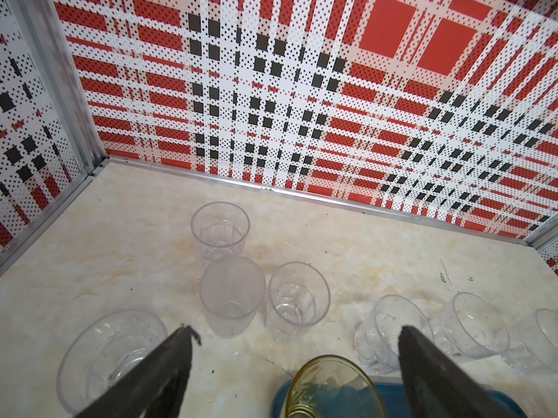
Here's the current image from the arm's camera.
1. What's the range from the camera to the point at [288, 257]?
Depth: 44.9 cm.
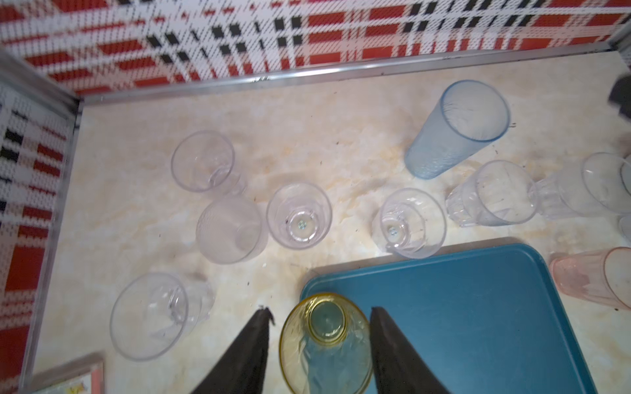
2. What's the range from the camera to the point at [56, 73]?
Depth: 39.8 cm.
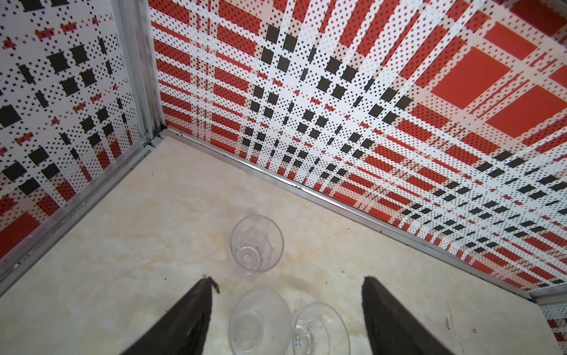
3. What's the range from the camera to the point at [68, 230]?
Depth: 30.6 cm.
